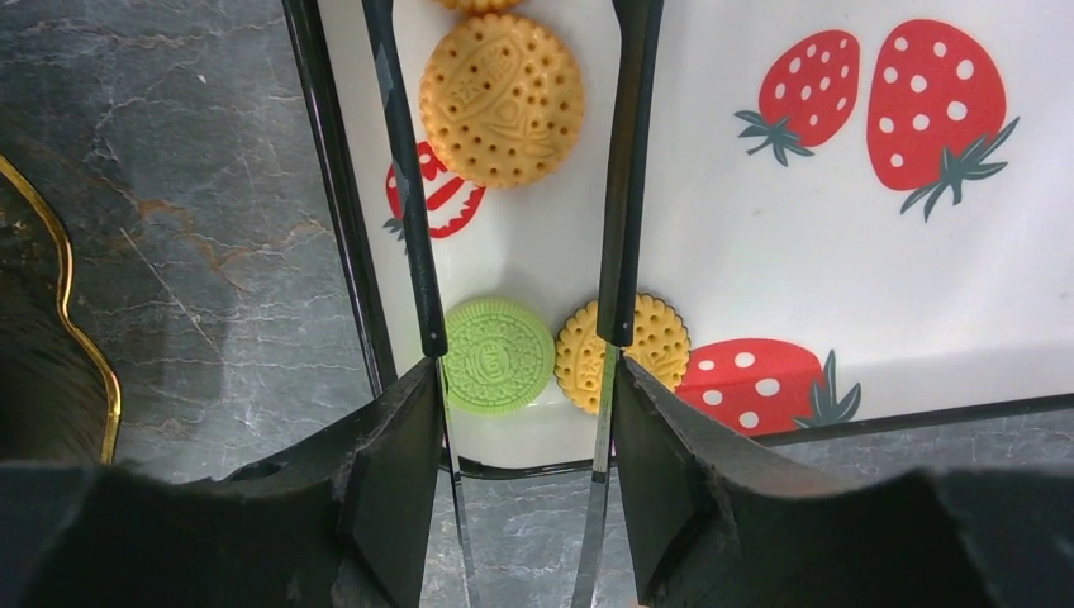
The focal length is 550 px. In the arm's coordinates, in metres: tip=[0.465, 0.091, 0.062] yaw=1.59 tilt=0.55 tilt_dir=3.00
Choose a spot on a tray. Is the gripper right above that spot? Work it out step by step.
Tray: pixel (878, 317)
Where the gripper would land: (518, 317)
Error right in the image ≈ 0.136 m
Error up in the image ≈ -0.007 m
Image right, in the arm's axes = (cos(yaw), sin(yaw)) = (cos(1.59), sin(1.59)) = (-0.019, 1.000)
Image up, in the arm's axes = (-sin(yaw), cos(yaw)) = (-1.000, -0.019)
Move = error right × image right + error up × image up = 0.136 × (-0.019, 1.000) + (-0.007) × (-1.000, -0.019) = (0.004, 0.136) m
Goal = tip + move = (0.465, 0.091) + (0.004, 0.136) = (0.469, 0.227) m
Length of the move = √(0.004² + 0.136²) = 0.136 m
Lined up (within 0.02 m)? 0.136 ≥ 0.02, so no
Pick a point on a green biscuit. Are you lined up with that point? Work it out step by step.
Green biscuit: pixel (502, 347)
Where the gripper would land: (518, 317)
Error right in the image ≈ -0.006 m
Error up in the image ≈ -0.011 m
Image right, in the arm's axes = (cos(yaw), sin(yaw)) = (cos(1.59), sin(1.59)) = (-0.019, 1.000)
Image up, in the arm's axes = (-sin(yaw), cos(yaw)) = (-1.000, -0.019)
Move = error right × image right + error up × image up = -0.006 × (-0.019, 1.000) + (-0.011) × (-1.000, -0.019) = (0.011, -0.006) m
Goal = tip + move = (0.465, 0.091) + (0.011, -0.006) = (0.476, 0.085) m
Length of the move = √(0.011² + (-0.006)²) = 0.013 m
Lined up (within 0.02 m)? 0.013 < 0.02, so yes
